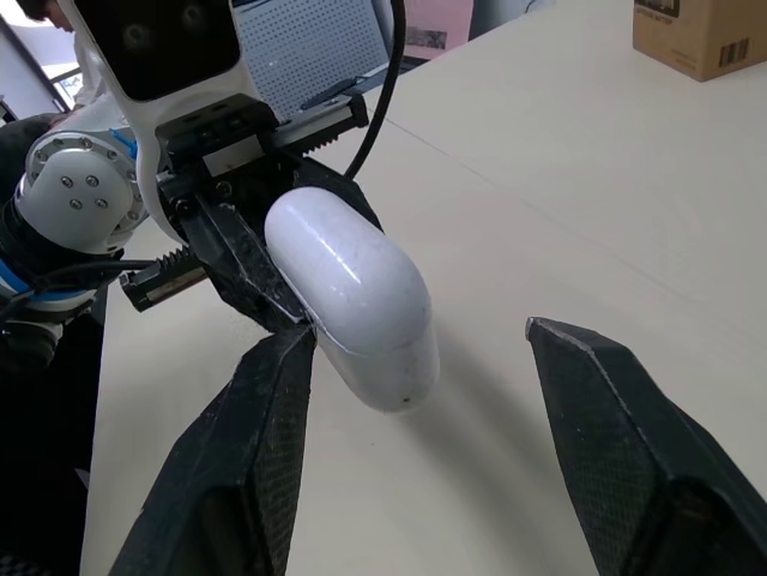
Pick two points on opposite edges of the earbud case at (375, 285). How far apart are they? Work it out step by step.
True size: about 2.2 cm
Edges: (314, 320), (413, 264)
Apparent size = sqrt((413 - 314)^2 + (320 - 264)^2) = 114 px
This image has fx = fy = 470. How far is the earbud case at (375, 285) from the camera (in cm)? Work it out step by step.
Distance = focal length * true size / apparent size = 470 * 2.2 / 114 = 9.1 cm
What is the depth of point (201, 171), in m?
0.152
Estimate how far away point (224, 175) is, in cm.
15.6
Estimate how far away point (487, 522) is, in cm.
22.1
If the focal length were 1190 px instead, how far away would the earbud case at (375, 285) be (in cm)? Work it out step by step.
Distance = focal length * true size / apparent size = 1190 * 2.2 / 114 = 23.0 cm
